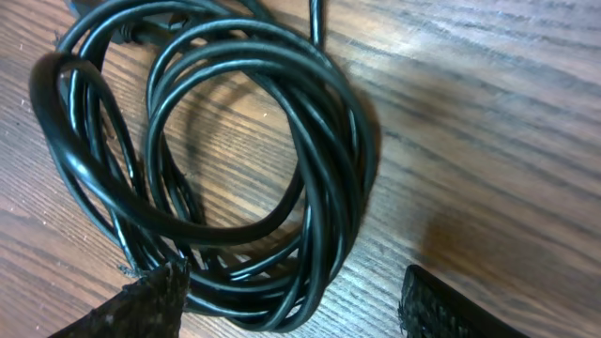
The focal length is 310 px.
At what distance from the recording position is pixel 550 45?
8.6 cm

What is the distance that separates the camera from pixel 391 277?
0.113 metres

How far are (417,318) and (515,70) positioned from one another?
0.078m

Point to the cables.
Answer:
(254,160)

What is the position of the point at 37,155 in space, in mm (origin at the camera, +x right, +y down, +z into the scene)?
(-154, -7, 179)

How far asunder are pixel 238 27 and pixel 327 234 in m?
0.074

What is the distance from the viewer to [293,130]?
0.321 ft

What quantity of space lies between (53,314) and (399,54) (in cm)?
25.7

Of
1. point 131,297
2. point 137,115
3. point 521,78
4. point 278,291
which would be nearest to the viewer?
point 131,297

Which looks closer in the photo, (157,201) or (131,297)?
(131,297)

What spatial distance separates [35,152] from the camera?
0.587ft

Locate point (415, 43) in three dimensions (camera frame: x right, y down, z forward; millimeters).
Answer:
(38, -40, 98)

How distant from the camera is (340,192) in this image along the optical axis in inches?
3.84

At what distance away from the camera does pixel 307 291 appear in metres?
0.106

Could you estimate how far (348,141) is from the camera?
4.15 inches

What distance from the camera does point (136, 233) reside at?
0.116m

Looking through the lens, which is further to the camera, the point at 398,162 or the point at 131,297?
the point at 398,162

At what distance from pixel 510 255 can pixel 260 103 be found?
0.337 feet
